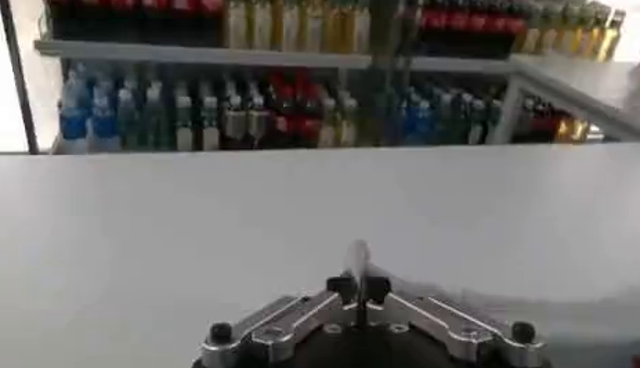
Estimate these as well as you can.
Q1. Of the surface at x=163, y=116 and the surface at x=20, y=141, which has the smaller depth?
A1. surface at x=163, y=116

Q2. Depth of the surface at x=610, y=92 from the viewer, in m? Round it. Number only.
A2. 1.1

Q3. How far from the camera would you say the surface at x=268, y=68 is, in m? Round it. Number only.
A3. 1.5

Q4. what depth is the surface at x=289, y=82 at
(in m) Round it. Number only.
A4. 1.4

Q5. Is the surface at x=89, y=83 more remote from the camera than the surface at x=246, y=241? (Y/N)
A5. Y

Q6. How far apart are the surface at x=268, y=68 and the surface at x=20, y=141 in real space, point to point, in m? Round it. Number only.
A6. 1.1

